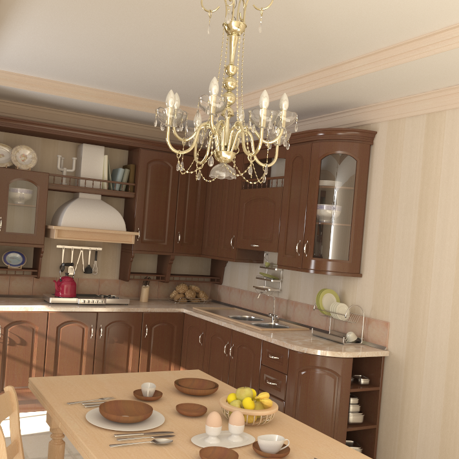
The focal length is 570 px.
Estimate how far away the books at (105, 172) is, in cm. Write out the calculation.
Edges: (105, 154), (105, 189)
Physical span ~ 31.3 cm
Apparent span = 189 - 154 = 35 px
Distance = focal length * physical span / apparent span = 570 * 31.3 / 35 = 509.7 cm
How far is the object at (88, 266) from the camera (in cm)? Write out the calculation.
Edges: (89, 250), (89, 273)
Physical span ~ 21.3 cm
Apparent span = 273 - 250 = 23 px
Distance = focal length * physical span / apparent span = 570 * 21.3 / 23 = 527.9 cm
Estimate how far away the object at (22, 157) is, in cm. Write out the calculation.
Edges: (10, 157), (37, 157)
Physical span ~ 21.9 cm
Apparent span = 37 - 10 = 27 px
Distance = focal length * physical span / apparent span = 570 * 21.9 / 27 = 462.3 cm
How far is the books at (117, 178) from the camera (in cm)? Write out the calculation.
Edges: (118, 167), (117, 190)
Physical span ~ 21.0 cm
Apparent span = sqrt((118 - 117)**2 + (190 - 167)**2) = 23 px
Distance = focal length * physical span / apparent span = 570 * 21.0 / 23 = 520.4 cm
